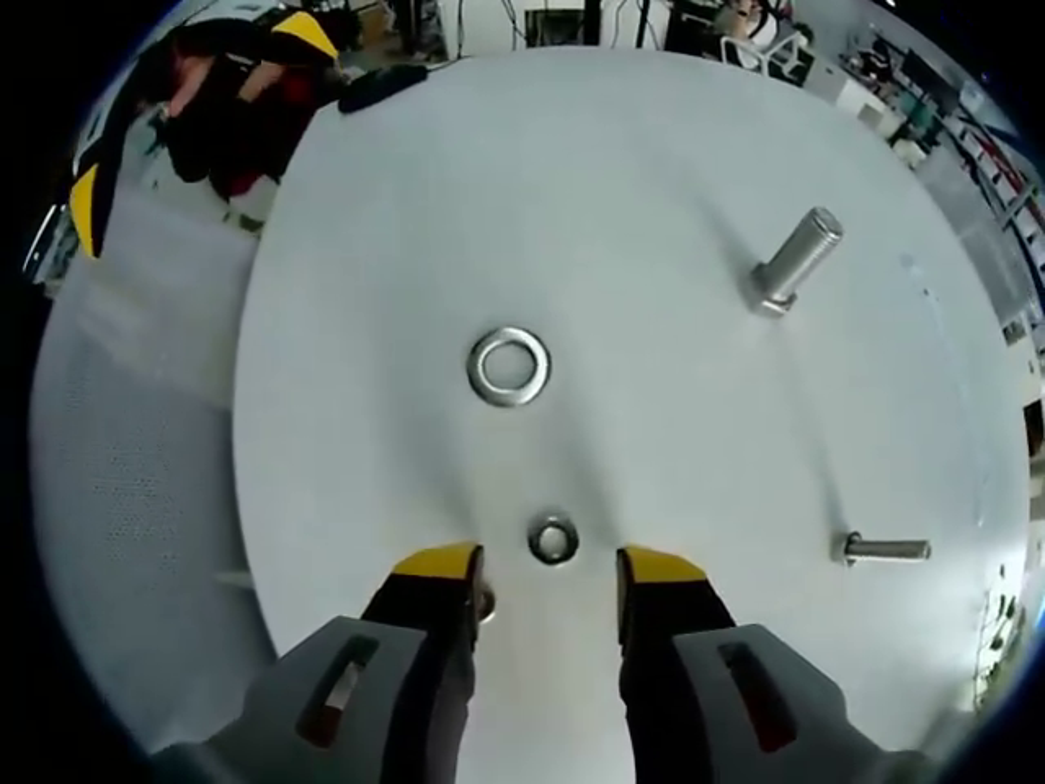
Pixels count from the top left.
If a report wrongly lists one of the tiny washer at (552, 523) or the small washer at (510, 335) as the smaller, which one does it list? the small washer
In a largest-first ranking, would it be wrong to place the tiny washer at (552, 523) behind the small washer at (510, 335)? no
